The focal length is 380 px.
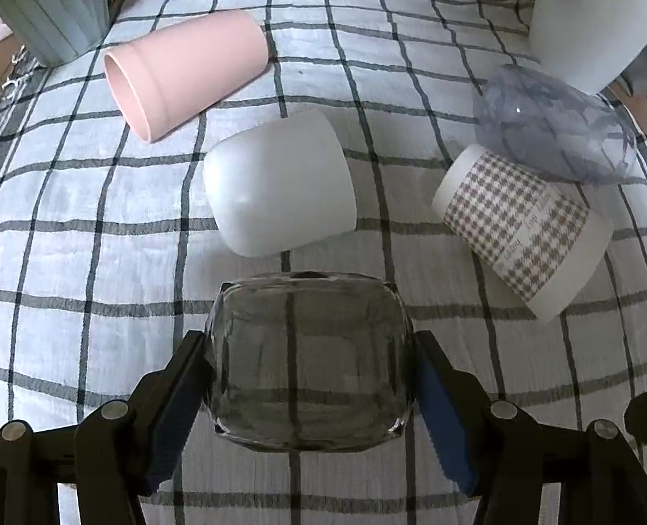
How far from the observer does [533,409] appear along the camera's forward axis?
0.18m

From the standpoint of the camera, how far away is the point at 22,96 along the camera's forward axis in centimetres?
25.8

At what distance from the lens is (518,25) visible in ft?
1.11

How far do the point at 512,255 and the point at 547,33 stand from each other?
0.29m

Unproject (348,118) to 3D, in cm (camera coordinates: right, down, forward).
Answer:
(1.9, -10.3, 25.5)

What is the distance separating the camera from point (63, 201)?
0.21 m

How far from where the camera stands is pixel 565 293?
0.509 feet

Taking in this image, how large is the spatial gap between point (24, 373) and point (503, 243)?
287 millimetres

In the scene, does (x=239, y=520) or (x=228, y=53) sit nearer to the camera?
(x=239, y=520)

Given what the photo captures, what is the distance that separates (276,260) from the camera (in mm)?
210

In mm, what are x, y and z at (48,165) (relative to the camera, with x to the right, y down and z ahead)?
(-214, -73, 225)

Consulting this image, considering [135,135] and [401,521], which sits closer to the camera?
[401,521]

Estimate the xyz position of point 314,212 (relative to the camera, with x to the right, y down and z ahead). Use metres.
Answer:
(-0.004, -0.023, 0.171)

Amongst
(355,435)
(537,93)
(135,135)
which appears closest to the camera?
(355,435)

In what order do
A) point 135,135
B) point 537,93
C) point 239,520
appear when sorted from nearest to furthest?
point 239,520 → point 537,93 → point 135,135

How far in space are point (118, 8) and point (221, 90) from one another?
25.3cm

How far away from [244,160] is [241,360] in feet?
0.32

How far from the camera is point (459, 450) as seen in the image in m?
0.07

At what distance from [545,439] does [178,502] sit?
17.3 centimetres

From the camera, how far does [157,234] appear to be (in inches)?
8.28

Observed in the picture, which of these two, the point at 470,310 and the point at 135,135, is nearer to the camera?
the point at 470,310

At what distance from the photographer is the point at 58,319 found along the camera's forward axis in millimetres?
184

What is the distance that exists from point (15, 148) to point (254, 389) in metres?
0.31
